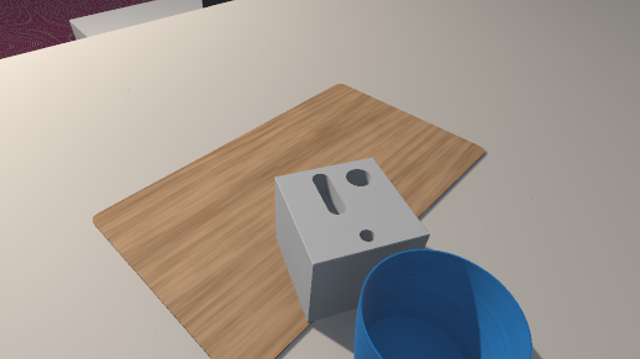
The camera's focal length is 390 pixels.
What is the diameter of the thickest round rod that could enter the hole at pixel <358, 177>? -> 1.8 cm
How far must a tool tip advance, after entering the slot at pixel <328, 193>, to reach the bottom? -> 1.8 cm
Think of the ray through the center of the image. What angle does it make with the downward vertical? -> 48°
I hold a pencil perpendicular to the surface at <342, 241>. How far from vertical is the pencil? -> 0°
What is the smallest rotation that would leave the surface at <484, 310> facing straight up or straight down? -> 86°
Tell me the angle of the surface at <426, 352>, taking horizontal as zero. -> 0°
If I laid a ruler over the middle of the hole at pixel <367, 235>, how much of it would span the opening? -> 1.0 cm
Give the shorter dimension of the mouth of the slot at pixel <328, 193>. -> 1.2 cm
